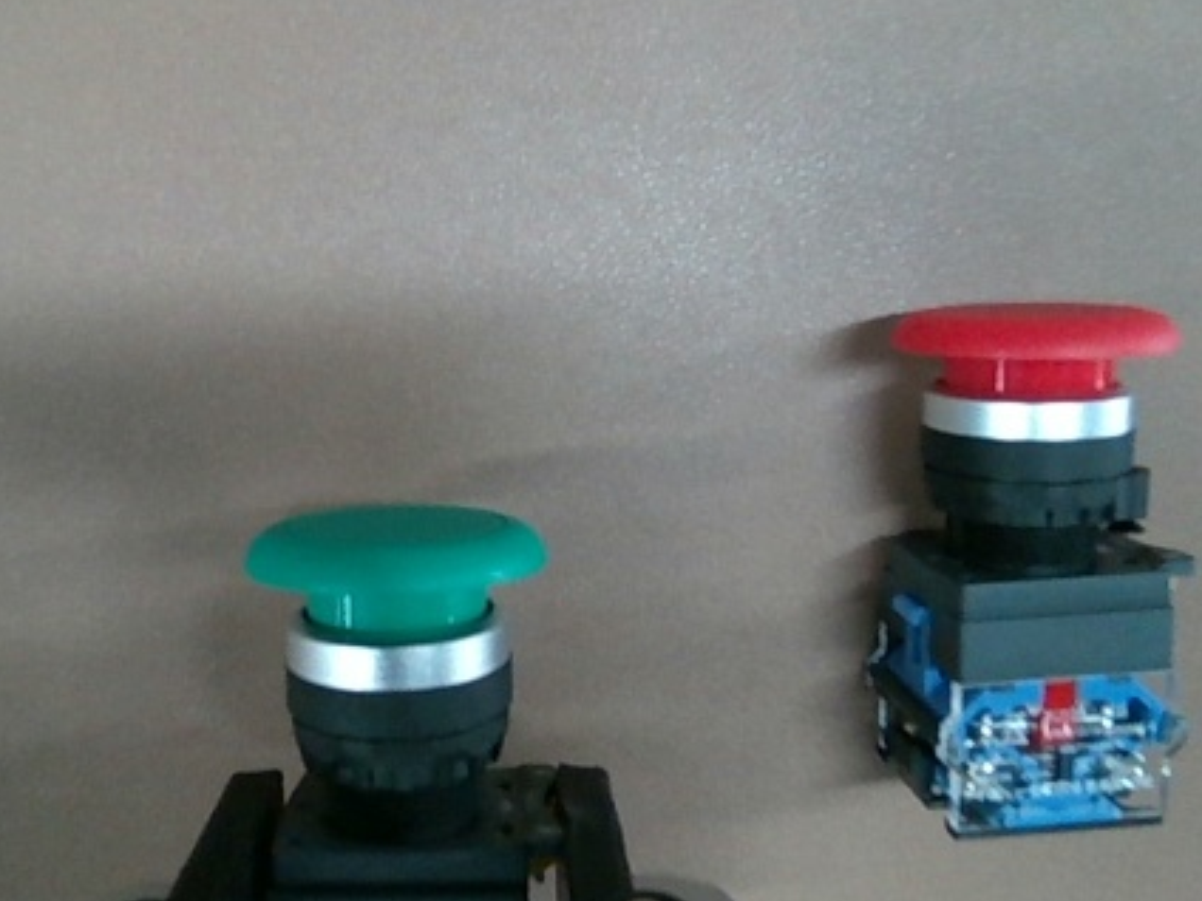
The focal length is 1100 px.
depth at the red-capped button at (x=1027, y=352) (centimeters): 15
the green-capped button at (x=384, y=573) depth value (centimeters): 13
